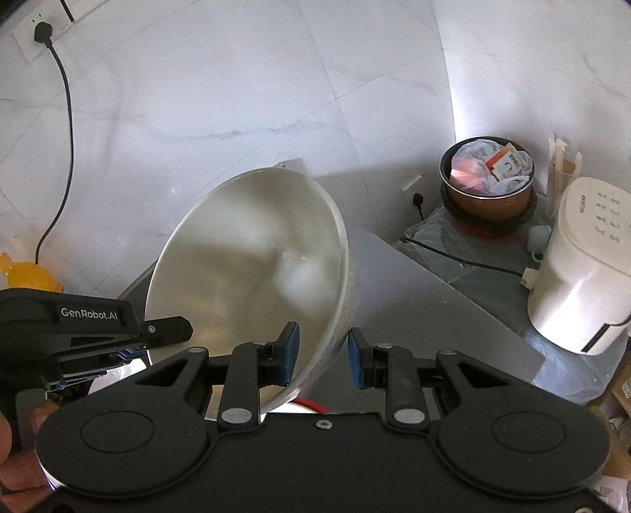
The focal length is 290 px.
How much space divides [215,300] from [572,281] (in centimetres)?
45.6

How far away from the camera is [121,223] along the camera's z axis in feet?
1.325

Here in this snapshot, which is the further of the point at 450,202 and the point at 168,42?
the point at 450,202

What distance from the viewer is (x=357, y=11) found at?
430 millimetres

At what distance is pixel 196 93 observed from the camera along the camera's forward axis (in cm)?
37.6

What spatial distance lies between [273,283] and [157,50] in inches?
15.93

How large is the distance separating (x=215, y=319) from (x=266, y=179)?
10.5cm

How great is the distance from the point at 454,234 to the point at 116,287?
73.4 centimetres

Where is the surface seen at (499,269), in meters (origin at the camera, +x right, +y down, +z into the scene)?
(0.367, 0.016, 0.538)

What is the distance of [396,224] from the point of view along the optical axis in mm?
848

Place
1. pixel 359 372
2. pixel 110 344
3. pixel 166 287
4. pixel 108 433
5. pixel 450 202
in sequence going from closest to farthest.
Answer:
pixel 108 433
pixel 359 372
pixel 110 344
pixel 166 287
pixel 450 202

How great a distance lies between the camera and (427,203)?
87.1 centimetres

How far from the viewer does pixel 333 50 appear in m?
0.461

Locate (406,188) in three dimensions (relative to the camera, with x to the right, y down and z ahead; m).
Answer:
(0.230, -0.208, 0.793)

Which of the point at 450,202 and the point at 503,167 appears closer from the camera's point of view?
the point at 503,167

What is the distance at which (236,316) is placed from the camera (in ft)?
0.671

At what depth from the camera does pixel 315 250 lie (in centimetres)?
19.2

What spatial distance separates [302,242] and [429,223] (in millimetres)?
585

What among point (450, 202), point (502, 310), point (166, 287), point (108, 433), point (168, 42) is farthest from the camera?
point (450, 202)

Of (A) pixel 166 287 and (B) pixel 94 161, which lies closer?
(A) pixel 166 287

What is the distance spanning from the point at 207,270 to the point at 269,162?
376 mm

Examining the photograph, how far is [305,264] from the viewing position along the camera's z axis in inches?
7.85

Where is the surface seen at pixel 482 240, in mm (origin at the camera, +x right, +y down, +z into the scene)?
(365, -49, 608)
